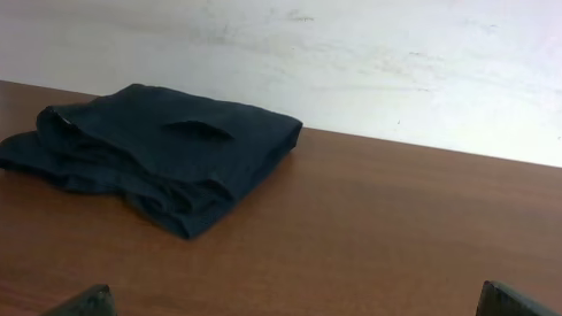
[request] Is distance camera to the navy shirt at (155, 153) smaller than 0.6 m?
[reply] Yes.
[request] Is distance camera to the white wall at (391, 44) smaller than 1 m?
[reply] Yes.
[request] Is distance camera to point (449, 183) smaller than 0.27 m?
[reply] No.
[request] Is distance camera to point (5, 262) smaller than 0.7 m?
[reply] Yes.
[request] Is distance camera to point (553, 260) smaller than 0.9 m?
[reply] Yes.
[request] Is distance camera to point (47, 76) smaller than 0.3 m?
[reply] No.
